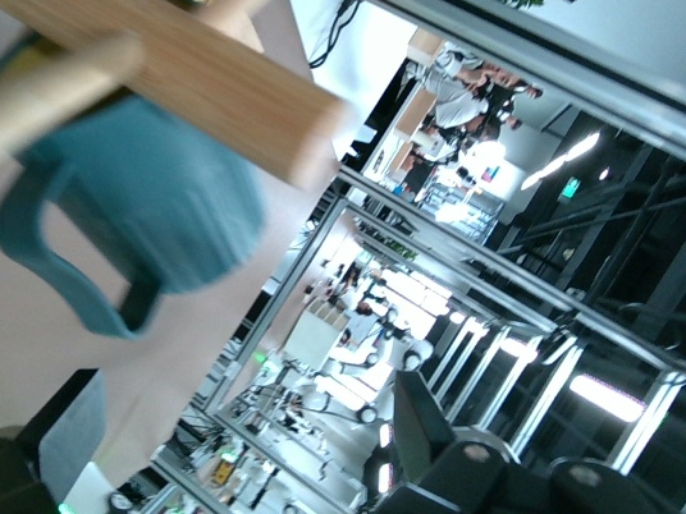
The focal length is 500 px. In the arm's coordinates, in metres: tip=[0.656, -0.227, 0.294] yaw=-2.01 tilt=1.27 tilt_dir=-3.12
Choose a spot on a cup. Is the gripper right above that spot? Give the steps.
Cup: at (143, 207)
Where the gripper would land: (135, 318)
Gap right in the image ≈ 0.027 m
Gap up in the image ≈ 0.037 m
Image right, in the arm's axes = (cos(yaw), sin(yaw)) = (cos(-2.01), sin(-2.01)) = (-0.425, -0.905)
Image up, in the arm's axes = (-sin(yaw), cos(yaw)) = (0.905, -0.425)
Move = gap right × image right + gap up × image up = 0.027 × (-0.425, -0.905) + 0.037 × (0.905, -0.425) = (0.022, -0.040) m
Goal = tip + move = (0.656, -0.227) + (0.022, -0.040) = (0.678, -0.267) m
Distance to move = √(0.022² + (-0.040)²) = 0.046 m
Lined up (within 0.02 m)? 0.046 ≥ 0.02, so no
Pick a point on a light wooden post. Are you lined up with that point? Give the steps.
Light wooden post: at (122, 42)
Where the gripper would land: (135, 318)
Gap right in the image ≈ 0.044 m, ignoring height (the point only appears left of the landing spot because of the viewpoint)
Gap up in the image ≈ 0.090 m
Image right, in the arm's axes = (cos(yaw), sin(yaw)) = (cos(-2.01), sin(-2.01)) = (-0.425, -0.905)
Image up, in the arm's axes = (-sin(yaw), cos(yaw)) = (0.905, -0.425)
Move = gap right × image right + gap up × image up = 0.044 × (-0.425, -0.905) + 0.090 × (0.905, -0.425) = (0.063, -0.078) m
Goal = tip + move = (0.656, -0.227) + (0.063, -0.078) = (0.719, -0.305) m
Distance to move = √(0.063² + (-0.078)²) = 0.100 m
Lined up (within 0.02 m)? 0.100 ≥ 0.02, so no
